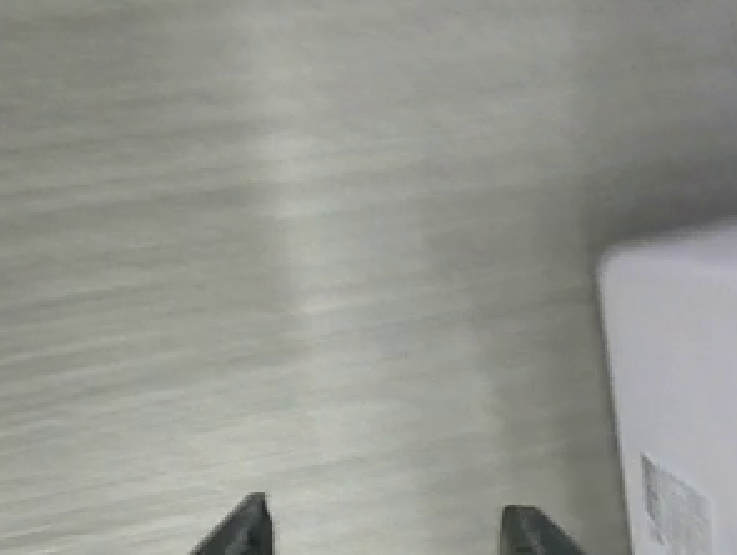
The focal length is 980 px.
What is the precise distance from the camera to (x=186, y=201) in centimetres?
28.7

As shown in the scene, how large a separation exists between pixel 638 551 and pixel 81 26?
0.778 ft

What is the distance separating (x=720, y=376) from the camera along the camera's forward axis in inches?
9.68

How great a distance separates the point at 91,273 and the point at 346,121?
0.09m

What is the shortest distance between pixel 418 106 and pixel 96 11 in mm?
93

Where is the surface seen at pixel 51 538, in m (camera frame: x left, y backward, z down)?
(0.094, -0.287, 0.077)

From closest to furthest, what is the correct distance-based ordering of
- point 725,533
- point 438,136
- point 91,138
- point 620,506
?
1. point 725,533
2. point 91,138
3. point 438,136
4. point 620,506

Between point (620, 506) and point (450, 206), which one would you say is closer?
point (450, 206)

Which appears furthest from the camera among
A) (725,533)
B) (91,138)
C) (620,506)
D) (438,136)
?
(620,506)

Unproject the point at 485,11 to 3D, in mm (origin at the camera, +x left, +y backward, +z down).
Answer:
(-35, -300, -78)

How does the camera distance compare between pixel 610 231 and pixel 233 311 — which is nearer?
pixel 233 311

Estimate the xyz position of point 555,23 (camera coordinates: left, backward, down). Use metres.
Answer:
(-0.057, -0.305, -0.076)

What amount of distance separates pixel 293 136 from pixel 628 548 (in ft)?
0.59

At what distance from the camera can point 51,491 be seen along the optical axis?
28.6 centimetres

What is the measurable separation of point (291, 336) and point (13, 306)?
7.8 centimetres

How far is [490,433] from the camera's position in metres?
0.31

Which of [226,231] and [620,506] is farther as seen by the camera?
[620,506]

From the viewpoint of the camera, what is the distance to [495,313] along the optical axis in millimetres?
310

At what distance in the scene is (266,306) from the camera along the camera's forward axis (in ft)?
0.96

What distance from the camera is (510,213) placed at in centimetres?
30.8

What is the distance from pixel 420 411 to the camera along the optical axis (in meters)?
0.31

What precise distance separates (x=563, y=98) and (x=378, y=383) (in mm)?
105

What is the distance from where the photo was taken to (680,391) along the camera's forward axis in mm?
269
